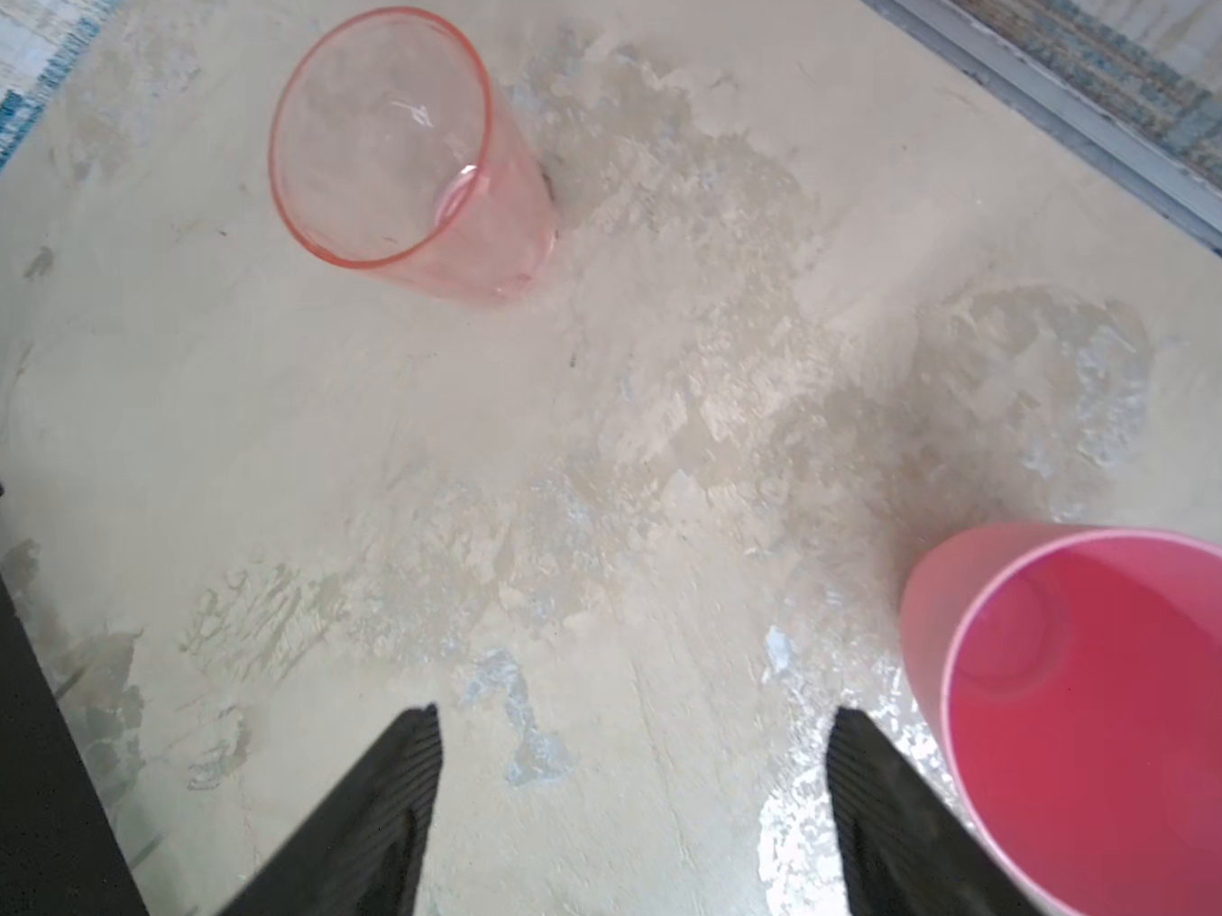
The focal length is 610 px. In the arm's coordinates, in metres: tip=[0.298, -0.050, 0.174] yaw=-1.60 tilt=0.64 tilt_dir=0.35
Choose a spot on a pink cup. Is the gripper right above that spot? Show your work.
Pink cup: pixel (1143, 704)
Spot straight below the gripper: (731, 589)
Gap right in the picture: about 0.123 m
Gap up in the picture: about -0.020 m
Picture right, in the arm's axes = (cos(yaw), sin(yaw)) = (cos(-1.60), sin(-1.60)) = (-0.029, -1.000)
Picture up, in the arm's axes = (-sin(yaw), cos(yaw)) = (1.000, -0.029)
Move = gap right * picture right + gap up * picture up = 0.123 * (-0.029, -1.000) + (-0.020) * (1.000, -0.029) = (-0.024, -0.122) m
Goal = tip + move = (0.298, -0.050) + (-0.024, -0.122) = (0.274, -0.172) m
Length of the move = sqrt((-0.024)^2 + (-0.122)^2) = 0.124 m
Lined up (within 0.02 m)? 0.124 >= 0.02, so no
